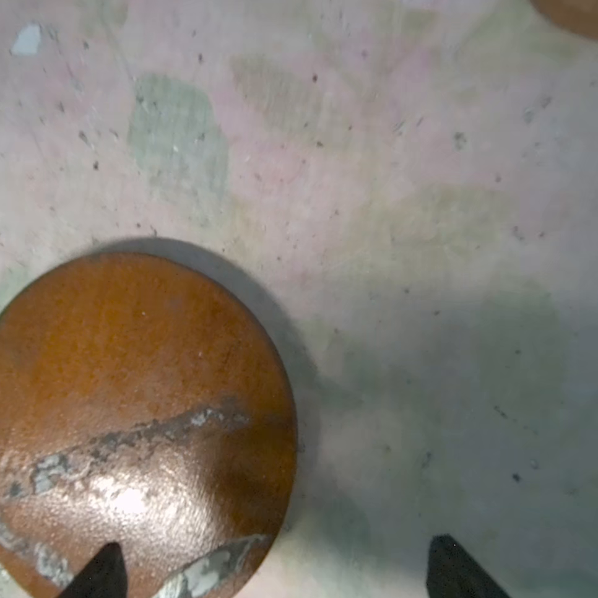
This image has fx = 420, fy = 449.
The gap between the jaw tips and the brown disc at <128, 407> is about 0.061 m.
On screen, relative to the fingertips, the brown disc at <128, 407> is higher.
